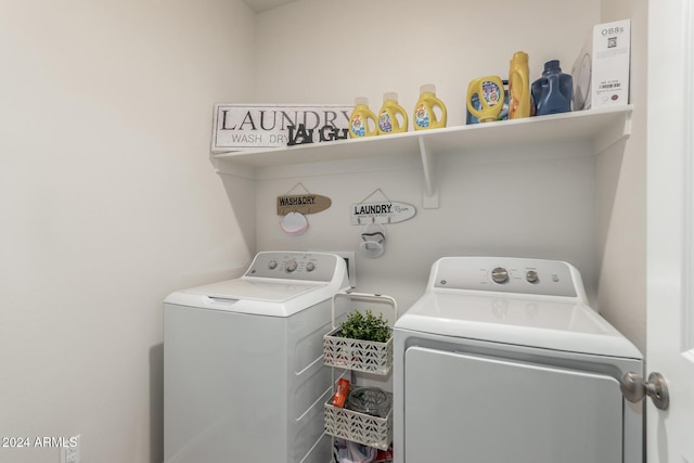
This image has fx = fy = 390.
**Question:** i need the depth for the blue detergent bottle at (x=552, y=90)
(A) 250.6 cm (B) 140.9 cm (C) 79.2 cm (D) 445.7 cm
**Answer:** B

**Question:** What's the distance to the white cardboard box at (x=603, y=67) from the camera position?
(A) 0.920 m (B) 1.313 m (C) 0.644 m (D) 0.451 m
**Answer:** B

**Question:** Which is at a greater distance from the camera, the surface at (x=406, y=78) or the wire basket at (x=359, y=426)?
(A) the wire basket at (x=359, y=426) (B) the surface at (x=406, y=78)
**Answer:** B

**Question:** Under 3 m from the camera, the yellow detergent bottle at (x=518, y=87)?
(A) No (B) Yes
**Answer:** B

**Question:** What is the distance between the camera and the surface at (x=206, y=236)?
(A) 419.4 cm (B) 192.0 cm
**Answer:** B

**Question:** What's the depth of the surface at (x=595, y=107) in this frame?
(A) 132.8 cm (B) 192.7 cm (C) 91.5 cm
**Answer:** A

